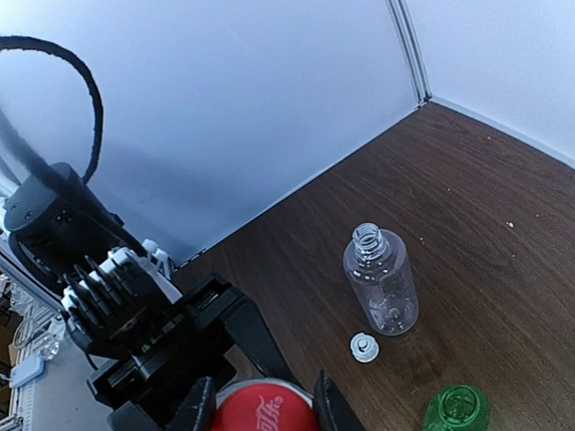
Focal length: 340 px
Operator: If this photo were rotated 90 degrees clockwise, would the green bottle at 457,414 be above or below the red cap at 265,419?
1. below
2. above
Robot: 1. below
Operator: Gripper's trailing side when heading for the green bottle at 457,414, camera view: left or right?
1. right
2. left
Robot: 2. left
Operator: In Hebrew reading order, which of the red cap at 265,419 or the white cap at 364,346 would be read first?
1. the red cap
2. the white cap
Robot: 2. the white cap
